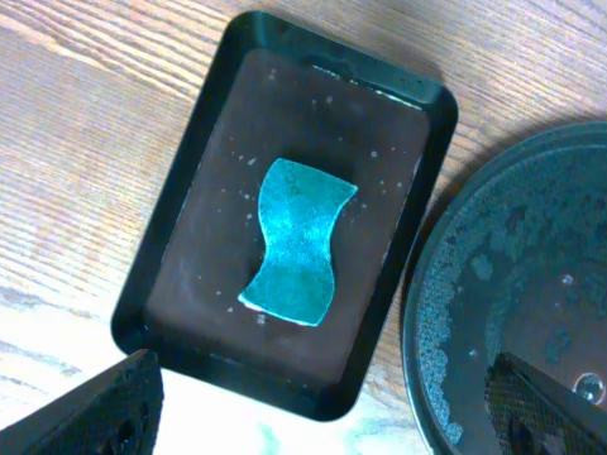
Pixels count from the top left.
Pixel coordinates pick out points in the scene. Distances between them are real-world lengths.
The distance from pixel (181, 100) to pixel (124, 34) is 7 centimeters.
The camera is separated from pixel (254, 290) by 31 centimeters.
Relative to the camera, pixel (249, 228) sits at a depth of 34 centimeters.
The depth of pixel (124, 34) is 34 centimeters.
From the viewpoint of this photo, pixel (454, 311) is 34 centimeters away.
From the lens, pixel (600, 73) is about 35 centimeters away.
